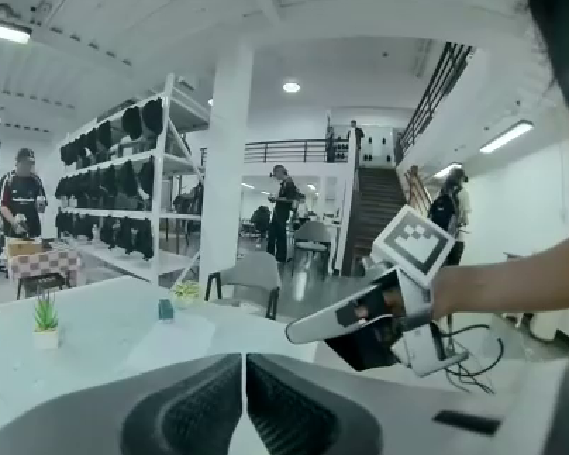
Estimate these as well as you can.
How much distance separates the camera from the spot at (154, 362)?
About 0.308 m from the camera.
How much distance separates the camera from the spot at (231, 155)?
About 1.662 m from the camera.
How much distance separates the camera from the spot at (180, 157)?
About 1.466 m from the camera.
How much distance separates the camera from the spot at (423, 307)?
About 0.176 m from the camera.
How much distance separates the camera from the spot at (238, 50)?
About 1.574 m from the camera.
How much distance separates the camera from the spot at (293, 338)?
About 0.211 m from the camera.
